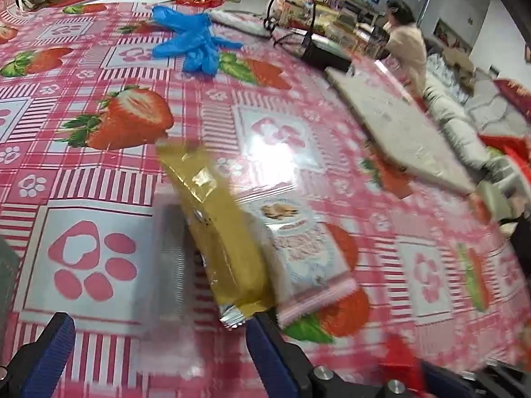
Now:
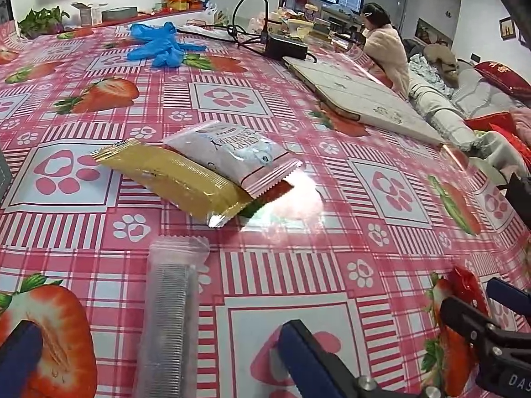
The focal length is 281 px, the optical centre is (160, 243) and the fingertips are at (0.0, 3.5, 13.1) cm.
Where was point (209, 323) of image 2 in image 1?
out of view
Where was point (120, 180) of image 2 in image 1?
[163, 283]
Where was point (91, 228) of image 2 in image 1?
[135, 360]
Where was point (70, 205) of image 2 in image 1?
[103, 320]
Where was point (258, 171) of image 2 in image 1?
[306, 292]
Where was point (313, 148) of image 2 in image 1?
[366, 225]
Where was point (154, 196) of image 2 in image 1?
[205, 313]
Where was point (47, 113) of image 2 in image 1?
[55, 141]
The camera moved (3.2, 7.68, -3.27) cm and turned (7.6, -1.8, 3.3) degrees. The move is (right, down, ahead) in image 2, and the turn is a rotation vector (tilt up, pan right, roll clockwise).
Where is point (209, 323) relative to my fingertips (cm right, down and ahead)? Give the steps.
Match in image 1: out of view, so can't triangulate
Depth by eye ≈ 11.6 cm
Right of the camera = (x - centre x) * depth / focal length = (209 - 160) * 11.6 / 281 = 2.0 cm
Down from the camera = (y - centre y) * depth / focal length = (323 - 243) * 11.6 / 281 = 3.3 cm
From the fingertips = (right, down, depth) - fingertips = (2.0, 3.3, 11.6) - (0.0, 3.5, 13.1) = (2.0, -0.2, -1.5) cm
If I closed now, would that point be between the fingertips? maybe
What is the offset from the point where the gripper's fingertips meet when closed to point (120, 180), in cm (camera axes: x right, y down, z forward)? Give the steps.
Match in image 1: (163, 283)
Lens distortion: small
With the camera's turn undone = (163, 283) rotated by (-7.6, 1.8, -3.3) degrees = (176, 322)
Shift in y = 322 - 180 = 142 px
Pixels from centre = 322 - 243 = 79 px
Depth = (focal length * move down - pixels from centre * move ahead) / shift = (281 * 7.68 - 79 * (-3.27)) / 142 = (2158.08 - (-258.33)) / 142 = 2416.41 / 142 = 17.0 cm
Right of the camera = (x - centre x) * depth / focal length = (120 - 160) * 17.0 / 281 = -2.4 cm
Down from the camera = (y - centre y) * depth / focal length = (180 - 243) * 17.0 / 281 = -3.8 cm
From the fingertips = (right, down, depth) - fingertips = (-2.4, -3.8, 17.0) - (0.0, 3.5, 13.1) = (-2.4, -7.3, 3.9) cm
If I closed now, would that point be between the fingertips? no
